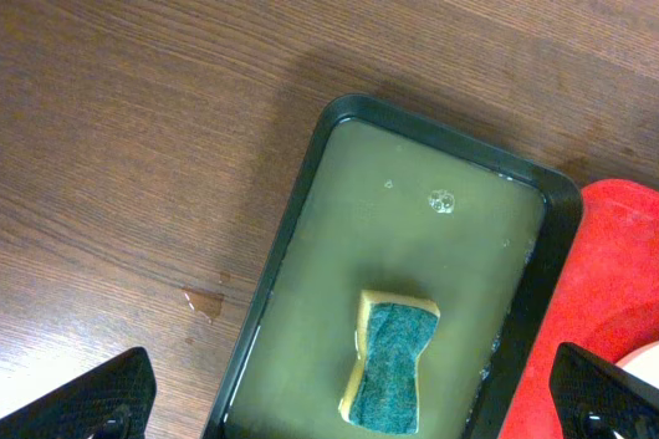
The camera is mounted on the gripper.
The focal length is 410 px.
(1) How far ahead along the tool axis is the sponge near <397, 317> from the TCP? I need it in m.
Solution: 0.15 metres.
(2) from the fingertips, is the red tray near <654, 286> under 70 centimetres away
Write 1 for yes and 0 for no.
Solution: 1
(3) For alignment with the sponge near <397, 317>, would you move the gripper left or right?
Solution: For the sponge near <397, 317>, it's right.
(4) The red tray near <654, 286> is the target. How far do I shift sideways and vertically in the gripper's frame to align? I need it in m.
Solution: The gripper should go 0.24 metres right and 0.11 metres down.
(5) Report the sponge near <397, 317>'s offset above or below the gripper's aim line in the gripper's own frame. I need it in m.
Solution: For the arm to point straight at the sponge near <397, 317>, its up/down shift in the tool frame is 0.11 metres down.
